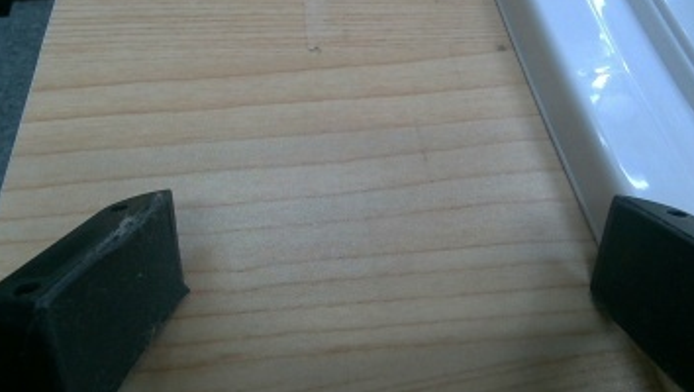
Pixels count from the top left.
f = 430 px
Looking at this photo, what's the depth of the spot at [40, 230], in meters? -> approx. 0.104 m
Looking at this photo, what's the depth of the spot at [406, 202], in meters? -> approx. 0.108 m
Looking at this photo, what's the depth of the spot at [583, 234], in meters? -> approx. 0.105 m
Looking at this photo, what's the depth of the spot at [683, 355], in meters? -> approx. 0.070 m
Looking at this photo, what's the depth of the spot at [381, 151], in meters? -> approx. 0.114 m
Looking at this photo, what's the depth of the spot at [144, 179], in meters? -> approx. 0.110 m
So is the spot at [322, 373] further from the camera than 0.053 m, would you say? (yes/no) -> yes
